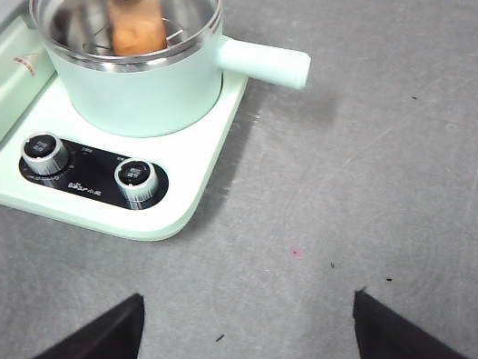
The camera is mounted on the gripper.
How far does the small mint-green steamer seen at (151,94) sit to either side of the jaws in cm? Use signs: + is right.
-8.1
Tell me whether the jaws would still fall short of the small mint-green steamer once pushed 10 centimeters along their axis.
Yes.
Do the fingers need to come up or go down in the wrist cam's view to aim at the small mint-green steamer?
up
